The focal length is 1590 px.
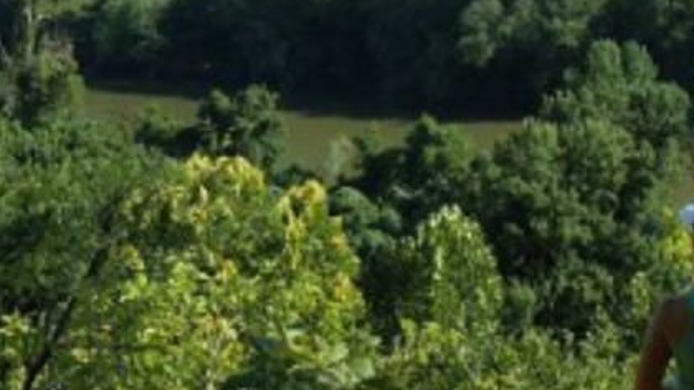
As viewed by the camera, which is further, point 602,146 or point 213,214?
point 602,146

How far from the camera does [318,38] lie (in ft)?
211

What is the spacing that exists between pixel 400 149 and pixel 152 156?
5.56 meters

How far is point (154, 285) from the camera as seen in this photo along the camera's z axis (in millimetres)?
7214

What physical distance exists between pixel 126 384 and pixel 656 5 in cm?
5272

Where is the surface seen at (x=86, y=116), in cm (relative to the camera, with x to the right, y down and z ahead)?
(-831, -251, 5043)

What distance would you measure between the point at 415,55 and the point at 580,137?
3011 cm

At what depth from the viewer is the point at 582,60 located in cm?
5491

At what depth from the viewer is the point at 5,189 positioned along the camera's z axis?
28709 millimetres

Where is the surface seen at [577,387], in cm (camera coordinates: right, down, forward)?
(202, 169, 1419)

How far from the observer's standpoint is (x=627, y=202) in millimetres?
30427

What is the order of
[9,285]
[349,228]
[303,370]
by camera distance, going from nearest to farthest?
[303,370]
[9,285]
[349,228]

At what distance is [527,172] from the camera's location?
29.6 meters

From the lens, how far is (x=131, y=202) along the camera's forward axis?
7259 millimetres

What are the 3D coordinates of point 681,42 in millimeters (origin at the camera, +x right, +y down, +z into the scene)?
(11675, -5354, 56145)

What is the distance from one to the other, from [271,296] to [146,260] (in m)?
3.77

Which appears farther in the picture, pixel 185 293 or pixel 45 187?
pixel 45 187

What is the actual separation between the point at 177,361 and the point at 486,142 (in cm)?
4504

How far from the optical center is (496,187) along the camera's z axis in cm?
2933

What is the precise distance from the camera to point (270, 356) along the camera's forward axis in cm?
351

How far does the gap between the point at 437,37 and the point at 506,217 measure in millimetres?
31433

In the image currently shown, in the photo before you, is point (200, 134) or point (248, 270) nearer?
point (248, 270)

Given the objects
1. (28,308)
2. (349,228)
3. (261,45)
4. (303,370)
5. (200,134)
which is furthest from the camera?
(261,45)
